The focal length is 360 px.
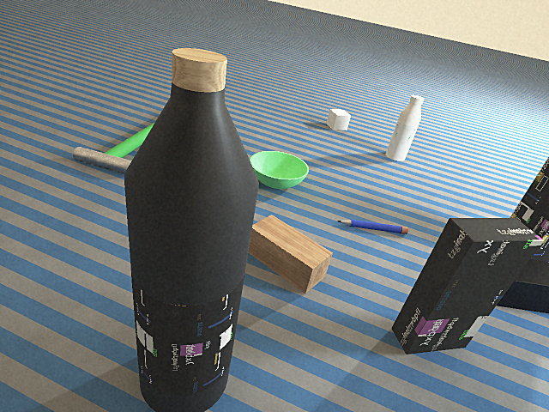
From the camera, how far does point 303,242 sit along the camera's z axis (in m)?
0.506

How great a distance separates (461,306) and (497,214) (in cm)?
47.3

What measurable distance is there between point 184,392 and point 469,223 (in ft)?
1.030

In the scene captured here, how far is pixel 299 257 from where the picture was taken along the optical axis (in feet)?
1.566

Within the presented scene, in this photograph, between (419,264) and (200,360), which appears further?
(419,264)

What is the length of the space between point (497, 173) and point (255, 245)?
78.1cm

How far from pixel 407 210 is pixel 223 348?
1.749 ft

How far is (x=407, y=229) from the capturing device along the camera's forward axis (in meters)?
0.643

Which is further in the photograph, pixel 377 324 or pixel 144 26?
pixel 144 26

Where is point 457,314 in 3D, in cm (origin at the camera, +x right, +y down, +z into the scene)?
(20.6, 12.2, 40.6)

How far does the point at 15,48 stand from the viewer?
3.923 feet

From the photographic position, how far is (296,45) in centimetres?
215.4

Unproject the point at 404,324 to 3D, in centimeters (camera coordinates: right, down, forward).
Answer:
(15.7, 14.4, 43.7)

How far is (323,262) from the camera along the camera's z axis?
0.486 metres

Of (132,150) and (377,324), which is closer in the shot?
(377,324)

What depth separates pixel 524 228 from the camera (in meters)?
0.373

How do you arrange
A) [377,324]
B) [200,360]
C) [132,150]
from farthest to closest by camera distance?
[132,150] > [377,324] > [200,360]

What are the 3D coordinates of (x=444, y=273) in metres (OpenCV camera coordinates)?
(0.176, 0.070, 0.373)

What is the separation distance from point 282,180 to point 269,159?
108mm

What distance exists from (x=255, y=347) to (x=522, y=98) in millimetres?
2149

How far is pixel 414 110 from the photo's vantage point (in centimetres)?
86.4

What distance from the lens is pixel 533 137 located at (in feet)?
4.317

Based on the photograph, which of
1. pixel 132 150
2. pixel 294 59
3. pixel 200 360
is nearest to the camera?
pixel 200 360
